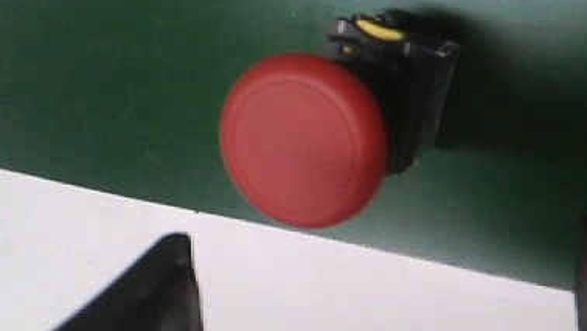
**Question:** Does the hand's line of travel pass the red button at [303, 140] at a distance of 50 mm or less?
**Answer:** Yes

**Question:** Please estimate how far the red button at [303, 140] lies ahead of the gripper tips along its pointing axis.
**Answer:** The red button at [303, 140] is 2.2 in ahead.

